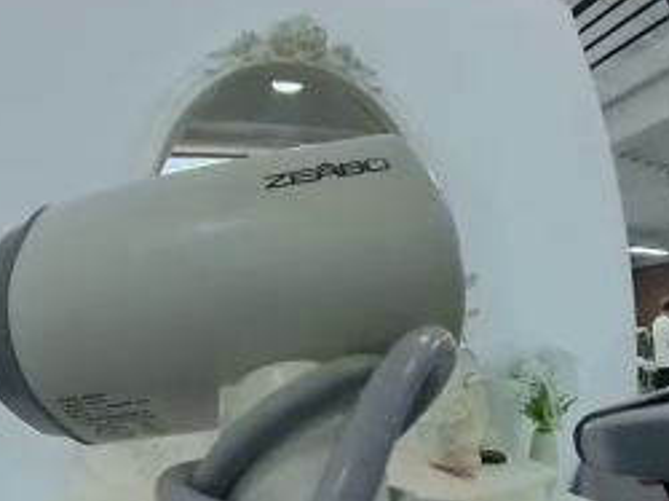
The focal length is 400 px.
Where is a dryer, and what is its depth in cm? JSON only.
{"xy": [218, 290], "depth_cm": 9.5}
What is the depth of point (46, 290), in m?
0.098
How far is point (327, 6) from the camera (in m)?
0.670
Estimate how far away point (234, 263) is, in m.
0.095
